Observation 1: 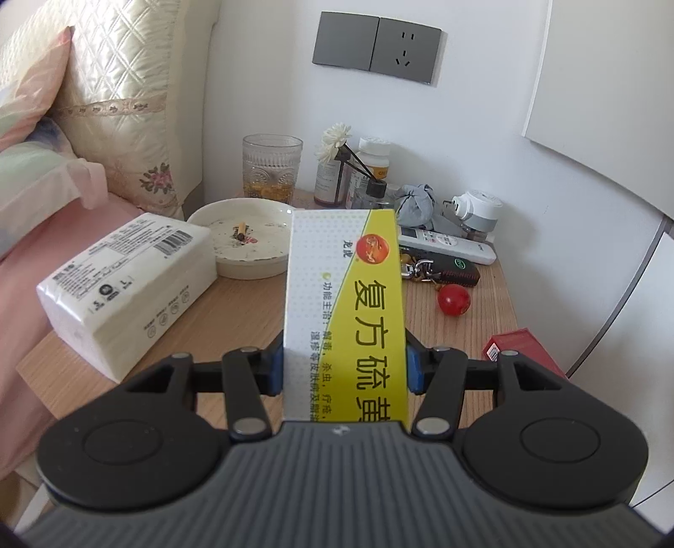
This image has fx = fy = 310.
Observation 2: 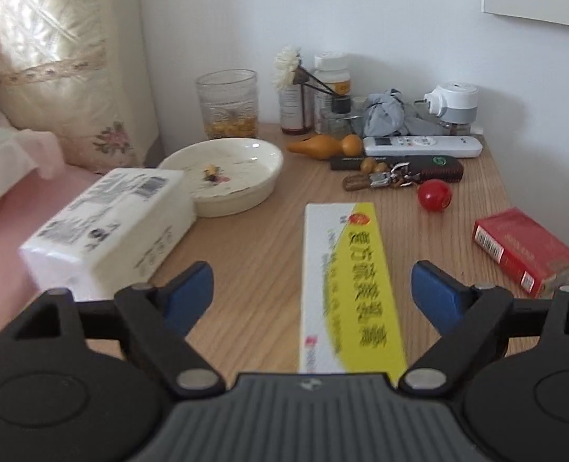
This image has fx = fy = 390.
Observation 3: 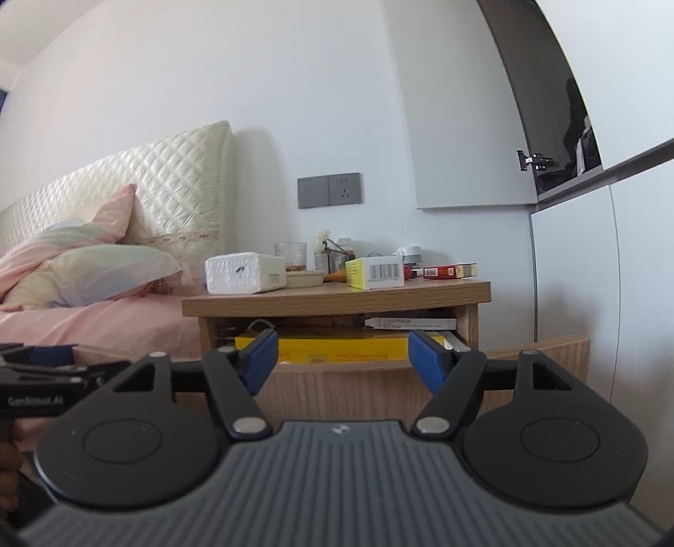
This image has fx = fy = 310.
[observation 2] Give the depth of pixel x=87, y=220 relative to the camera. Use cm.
26.8
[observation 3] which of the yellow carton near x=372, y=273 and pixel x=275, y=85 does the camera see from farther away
pixel x=275, y=85
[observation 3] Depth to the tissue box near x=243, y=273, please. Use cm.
43.4
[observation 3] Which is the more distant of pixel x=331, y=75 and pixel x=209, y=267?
pixel x=331, y=75
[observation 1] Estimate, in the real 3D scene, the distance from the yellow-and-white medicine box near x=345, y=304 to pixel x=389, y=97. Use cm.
38.1
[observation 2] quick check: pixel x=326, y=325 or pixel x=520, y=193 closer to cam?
pixel x=326, y=325
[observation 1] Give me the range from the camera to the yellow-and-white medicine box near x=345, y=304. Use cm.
11.3
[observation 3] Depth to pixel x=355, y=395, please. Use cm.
16.4
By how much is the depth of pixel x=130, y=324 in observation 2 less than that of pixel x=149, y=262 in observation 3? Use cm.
46.0
